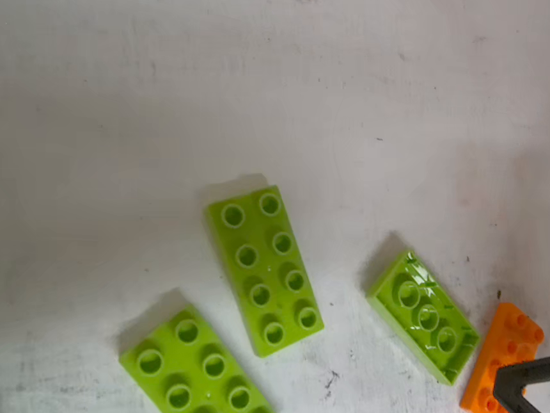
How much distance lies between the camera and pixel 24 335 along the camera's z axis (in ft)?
0.54

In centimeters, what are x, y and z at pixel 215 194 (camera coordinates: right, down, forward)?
(-2.3, -0.3, 19.2)

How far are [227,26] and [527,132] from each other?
0.19 metres

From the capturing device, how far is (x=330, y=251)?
20.2cm

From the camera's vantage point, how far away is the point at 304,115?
0.691ft

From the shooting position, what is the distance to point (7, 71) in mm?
180

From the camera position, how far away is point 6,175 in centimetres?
17.3

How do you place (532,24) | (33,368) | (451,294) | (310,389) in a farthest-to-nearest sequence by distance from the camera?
(532,24)
(451,294)
(310,389)
(33,368)

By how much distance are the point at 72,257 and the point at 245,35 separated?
113 mm

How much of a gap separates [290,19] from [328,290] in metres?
0.12

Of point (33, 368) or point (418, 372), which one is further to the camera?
point (418, 372)

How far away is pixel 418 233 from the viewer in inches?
8.58

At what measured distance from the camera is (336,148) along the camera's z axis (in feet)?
0.70

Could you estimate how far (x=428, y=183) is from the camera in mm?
225

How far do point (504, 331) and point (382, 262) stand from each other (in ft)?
0.27

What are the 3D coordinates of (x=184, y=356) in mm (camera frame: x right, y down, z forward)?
(-33, 54, 167)

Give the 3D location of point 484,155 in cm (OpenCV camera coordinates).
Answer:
(12.4, -2.9, 24.0)

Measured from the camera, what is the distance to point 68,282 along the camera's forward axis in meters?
0.17

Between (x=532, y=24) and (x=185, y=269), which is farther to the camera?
(x=532, y=24)

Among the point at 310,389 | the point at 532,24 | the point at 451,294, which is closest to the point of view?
the point at 310,389

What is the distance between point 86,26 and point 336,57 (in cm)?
10.5

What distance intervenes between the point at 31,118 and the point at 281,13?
11.1cm

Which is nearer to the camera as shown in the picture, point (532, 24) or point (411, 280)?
point (411, 280)
